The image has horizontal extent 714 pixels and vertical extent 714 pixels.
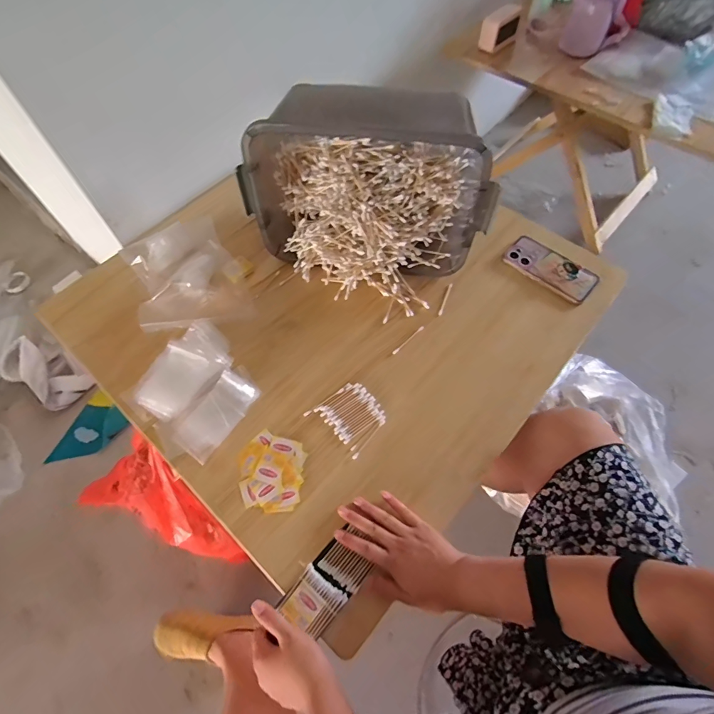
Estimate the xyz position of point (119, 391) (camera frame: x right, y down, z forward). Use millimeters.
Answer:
(-391, 56, 657)

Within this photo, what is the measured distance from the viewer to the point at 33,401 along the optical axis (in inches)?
46.42

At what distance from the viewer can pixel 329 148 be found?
0.677 meters

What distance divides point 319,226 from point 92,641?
1.100 metres

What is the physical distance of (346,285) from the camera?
0.713 m

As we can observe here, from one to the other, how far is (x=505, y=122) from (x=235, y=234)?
1720 mm

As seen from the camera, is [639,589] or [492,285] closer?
[639,589]

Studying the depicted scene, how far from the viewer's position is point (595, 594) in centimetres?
37.4

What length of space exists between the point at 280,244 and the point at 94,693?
1.073 m

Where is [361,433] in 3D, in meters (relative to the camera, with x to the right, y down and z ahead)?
(0.006, 0.115, 0.605)

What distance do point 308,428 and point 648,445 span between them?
94.0cm

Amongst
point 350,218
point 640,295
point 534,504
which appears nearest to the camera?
point 534,504

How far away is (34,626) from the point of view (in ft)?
3.145

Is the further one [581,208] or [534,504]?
[581,208]

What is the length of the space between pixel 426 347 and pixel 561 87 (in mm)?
925

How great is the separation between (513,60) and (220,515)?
1.409 meters

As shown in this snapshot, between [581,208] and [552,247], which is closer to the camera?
[552,247]

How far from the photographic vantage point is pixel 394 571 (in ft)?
1.634

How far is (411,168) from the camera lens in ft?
2.216

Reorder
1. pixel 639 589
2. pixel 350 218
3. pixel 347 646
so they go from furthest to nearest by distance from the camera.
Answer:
1. pixel 350 218
2. pixel 347 646
3. pixel 639 589

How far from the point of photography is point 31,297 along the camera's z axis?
4.454ft

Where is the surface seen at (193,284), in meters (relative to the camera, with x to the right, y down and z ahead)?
(-0.287, -0.128, 0.704)

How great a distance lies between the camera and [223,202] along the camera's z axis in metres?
0.804
